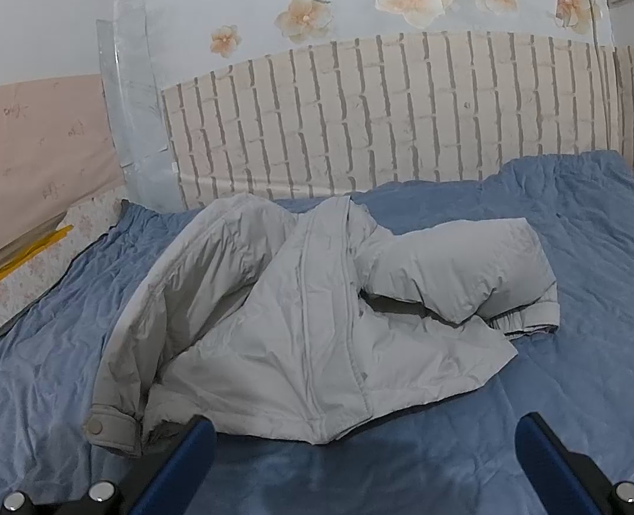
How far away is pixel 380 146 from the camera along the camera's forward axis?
132.6 cm

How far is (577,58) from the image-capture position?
1.014 metres

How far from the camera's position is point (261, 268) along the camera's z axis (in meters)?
0.578

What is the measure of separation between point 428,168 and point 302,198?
500mm

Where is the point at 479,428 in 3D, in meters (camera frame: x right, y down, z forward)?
(0.169, 0.179, 0.331)

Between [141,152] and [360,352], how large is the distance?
4.961ft

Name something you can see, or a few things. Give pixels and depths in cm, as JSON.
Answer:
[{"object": "jacket", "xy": [316, 334], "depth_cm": 38.8}]

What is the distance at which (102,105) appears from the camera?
4.385ft

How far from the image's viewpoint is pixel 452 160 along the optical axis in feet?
4.273

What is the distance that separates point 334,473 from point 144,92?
1604 millimetres

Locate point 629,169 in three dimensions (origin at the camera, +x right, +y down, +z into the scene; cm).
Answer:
(107.9, -36.9, 93.2)

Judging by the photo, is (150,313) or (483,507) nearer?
(483,507)

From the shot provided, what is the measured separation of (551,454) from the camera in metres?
0.073

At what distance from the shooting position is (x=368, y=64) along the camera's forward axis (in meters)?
1.185

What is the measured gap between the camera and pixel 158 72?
4.292 feet

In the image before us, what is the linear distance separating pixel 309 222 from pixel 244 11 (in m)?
1.065

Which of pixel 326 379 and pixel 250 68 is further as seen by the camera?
pixel 250 68

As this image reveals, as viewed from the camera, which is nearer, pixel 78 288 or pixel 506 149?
pixel 78 288
